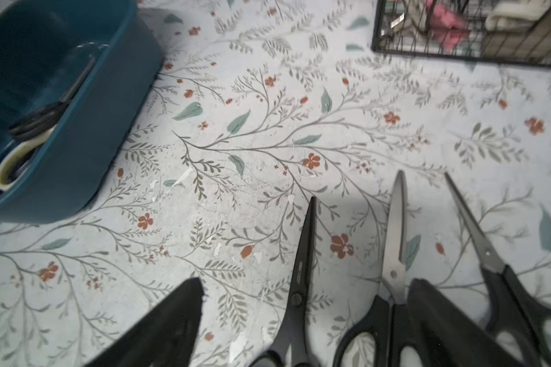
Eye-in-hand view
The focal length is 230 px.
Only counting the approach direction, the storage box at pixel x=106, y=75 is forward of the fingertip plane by 16.3cm.
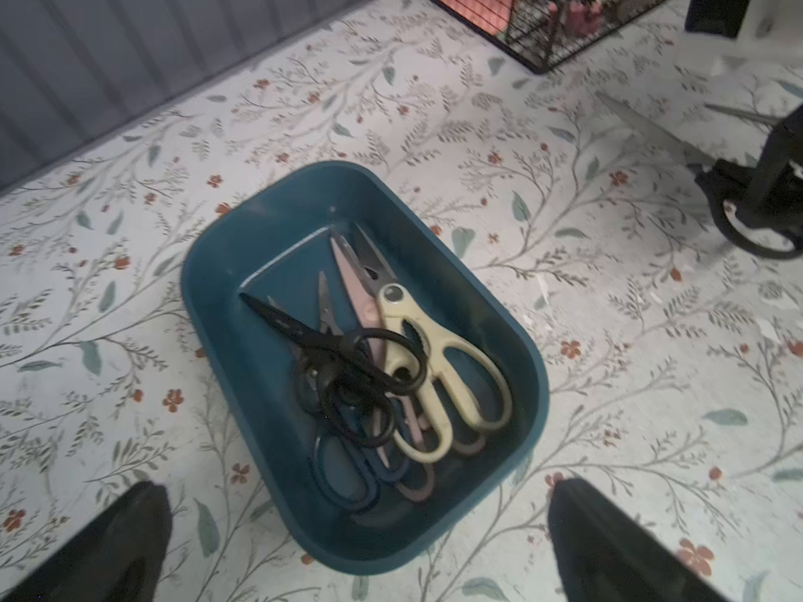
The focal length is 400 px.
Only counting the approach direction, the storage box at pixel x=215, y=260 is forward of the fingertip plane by 22.4cm.
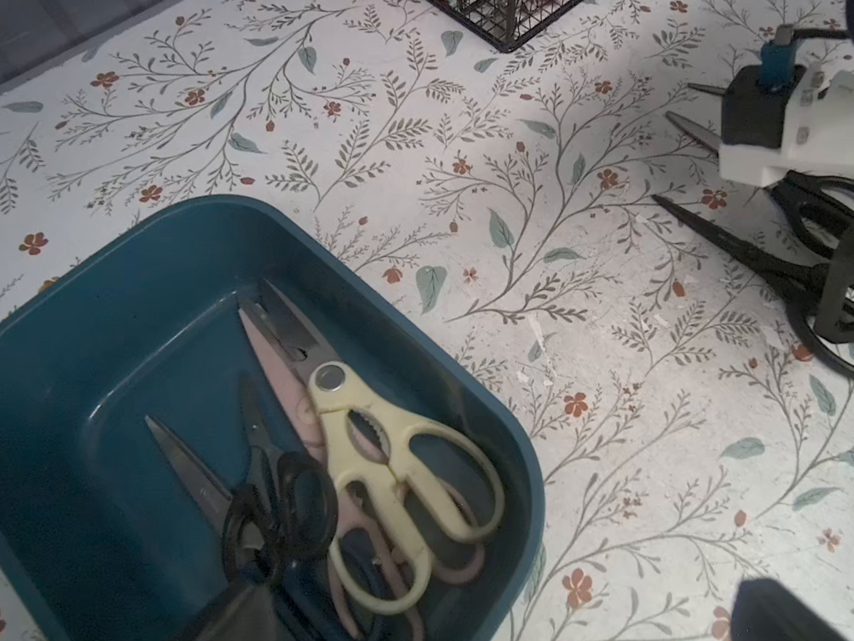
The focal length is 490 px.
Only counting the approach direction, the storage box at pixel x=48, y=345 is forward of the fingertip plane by 14.3cm.
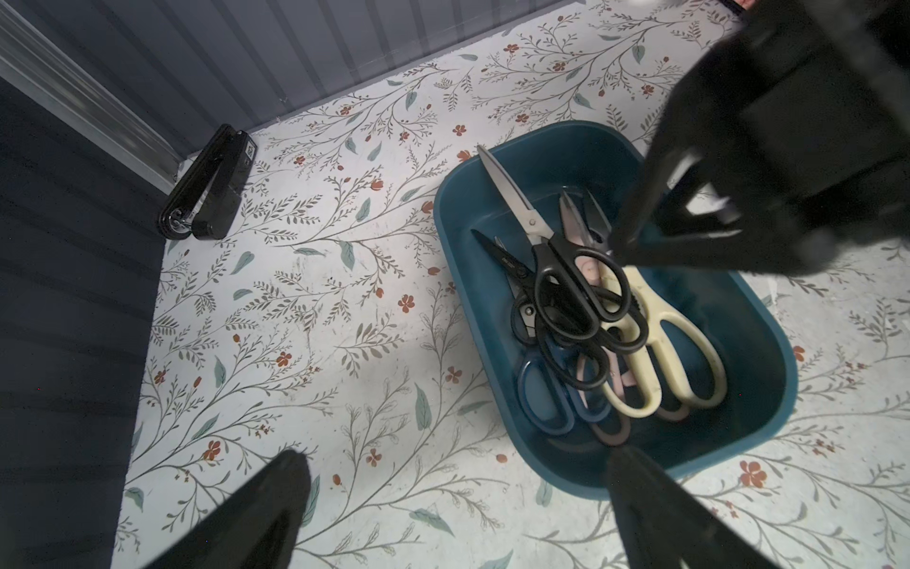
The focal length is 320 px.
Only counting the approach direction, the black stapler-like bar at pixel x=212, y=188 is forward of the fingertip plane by 33.1cm.
